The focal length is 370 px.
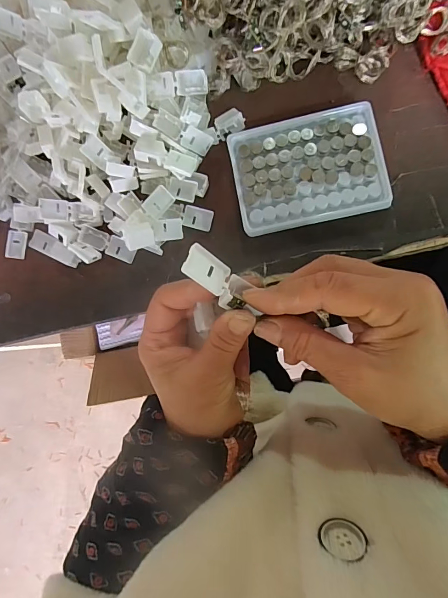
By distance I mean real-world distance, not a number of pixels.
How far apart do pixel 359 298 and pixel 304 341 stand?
0.123ft

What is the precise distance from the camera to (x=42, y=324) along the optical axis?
368 mm

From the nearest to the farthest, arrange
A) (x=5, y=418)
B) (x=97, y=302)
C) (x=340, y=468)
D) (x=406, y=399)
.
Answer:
(x=406, y=399) < (x=340, y=468) < (x=97, y=302) < (x=5, y=418)

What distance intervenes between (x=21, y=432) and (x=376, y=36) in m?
1.278

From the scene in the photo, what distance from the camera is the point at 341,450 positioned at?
24.6 centimetres

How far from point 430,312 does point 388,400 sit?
0.158 ft

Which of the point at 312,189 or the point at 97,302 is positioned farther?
the point at 97,302

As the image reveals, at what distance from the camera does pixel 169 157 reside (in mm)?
331

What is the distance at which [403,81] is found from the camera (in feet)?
1.107

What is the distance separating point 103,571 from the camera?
0.274 m

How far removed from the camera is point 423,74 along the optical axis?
0.334m

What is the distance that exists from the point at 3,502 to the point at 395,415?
133.4 cm

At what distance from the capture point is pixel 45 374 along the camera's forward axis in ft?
3.712

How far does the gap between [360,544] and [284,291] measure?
137mm

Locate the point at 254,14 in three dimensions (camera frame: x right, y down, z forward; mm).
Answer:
(24, -224, 289)

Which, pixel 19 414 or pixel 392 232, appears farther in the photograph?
pixel 19 414

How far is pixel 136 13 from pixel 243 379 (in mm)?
294

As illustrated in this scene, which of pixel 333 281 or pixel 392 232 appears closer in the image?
pixel 333 281

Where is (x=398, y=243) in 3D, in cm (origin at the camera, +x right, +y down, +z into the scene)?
(15.6, -5.0, 32.7)

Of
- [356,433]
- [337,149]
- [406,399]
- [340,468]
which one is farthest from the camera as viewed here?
[337,149]

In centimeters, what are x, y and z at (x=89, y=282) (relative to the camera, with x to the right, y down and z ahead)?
(-13.4, -1.7, 36.3)

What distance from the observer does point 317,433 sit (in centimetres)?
27.4

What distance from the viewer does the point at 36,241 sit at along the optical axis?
0.367m
